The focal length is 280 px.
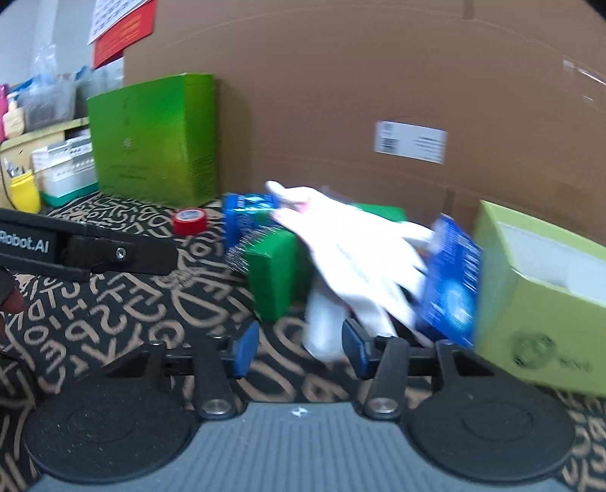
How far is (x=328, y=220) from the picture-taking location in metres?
0.255

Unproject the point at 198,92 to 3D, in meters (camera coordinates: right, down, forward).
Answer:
(-0.148, -0.239, 0.339)

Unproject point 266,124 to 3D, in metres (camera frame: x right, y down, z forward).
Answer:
(-0.049, -0.190, 0.373)

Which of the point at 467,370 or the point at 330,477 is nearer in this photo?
the point at 330,477

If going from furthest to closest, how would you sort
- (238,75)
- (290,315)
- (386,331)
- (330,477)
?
(238,75) > (290,315) > (386,331) > (330,477)

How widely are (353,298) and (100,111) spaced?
53.6cm

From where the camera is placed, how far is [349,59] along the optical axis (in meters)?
0.282

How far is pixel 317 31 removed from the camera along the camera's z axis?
276 millimetres

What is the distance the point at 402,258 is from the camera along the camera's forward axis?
0.230m

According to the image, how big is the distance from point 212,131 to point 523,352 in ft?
1.585

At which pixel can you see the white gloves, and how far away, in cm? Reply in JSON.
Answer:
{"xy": [355, 257], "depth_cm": 22.4}

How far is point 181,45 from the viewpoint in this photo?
1.178ft

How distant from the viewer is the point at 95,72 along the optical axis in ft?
1.728

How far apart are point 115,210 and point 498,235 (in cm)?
52.8

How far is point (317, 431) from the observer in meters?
0.049

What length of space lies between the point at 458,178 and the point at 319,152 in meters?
0.185

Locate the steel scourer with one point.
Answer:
(242, 249)

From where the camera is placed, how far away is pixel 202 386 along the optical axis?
6.3cm

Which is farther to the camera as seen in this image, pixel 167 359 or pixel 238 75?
pixel 238 75
